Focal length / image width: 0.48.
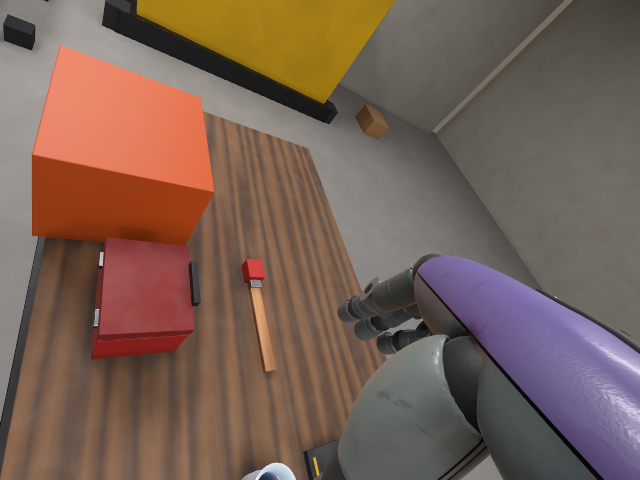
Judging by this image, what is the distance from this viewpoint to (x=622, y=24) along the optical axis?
450.2 centimetres

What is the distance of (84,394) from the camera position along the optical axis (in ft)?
1.724

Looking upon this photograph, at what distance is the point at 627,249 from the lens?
4208 mm

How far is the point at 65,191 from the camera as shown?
547 millimetres

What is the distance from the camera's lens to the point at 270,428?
66.3cm

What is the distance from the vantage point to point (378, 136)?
440.4 cm

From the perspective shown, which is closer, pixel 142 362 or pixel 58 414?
pixel 58 414

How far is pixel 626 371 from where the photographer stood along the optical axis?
0.170 ft

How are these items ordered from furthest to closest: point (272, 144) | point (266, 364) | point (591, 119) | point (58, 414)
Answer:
1. point (591, 119)
2. point (272, 144)
3. point (266, 364)
4. point (58, 414)

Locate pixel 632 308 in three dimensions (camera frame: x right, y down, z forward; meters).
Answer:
(4.065, 0.891, 4.111)

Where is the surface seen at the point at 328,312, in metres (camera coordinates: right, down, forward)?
(0.025, 0.216, 0.941)

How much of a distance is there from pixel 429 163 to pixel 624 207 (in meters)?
2.630

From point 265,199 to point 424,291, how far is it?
3.277ft

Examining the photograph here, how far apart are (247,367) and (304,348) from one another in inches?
6.58

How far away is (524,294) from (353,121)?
4.553 m

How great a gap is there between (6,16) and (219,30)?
1.363m

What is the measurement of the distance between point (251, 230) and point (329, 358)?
1.409 ft

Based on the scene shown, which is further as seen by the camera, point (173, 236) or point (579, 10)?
point (579, 10)

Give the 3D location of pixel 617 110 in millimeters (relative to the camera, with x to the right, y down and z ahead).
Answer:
(4182, -1820, 4443)

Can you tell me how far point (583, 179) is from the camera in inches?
183.39

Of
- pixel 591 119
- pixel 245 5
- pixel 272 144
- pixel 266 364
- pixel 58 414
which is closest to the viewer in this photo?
pixel 58 414

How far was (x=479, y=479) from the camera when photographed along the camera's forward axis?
1.999m

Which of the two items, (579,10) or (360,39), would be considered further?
(579,10)
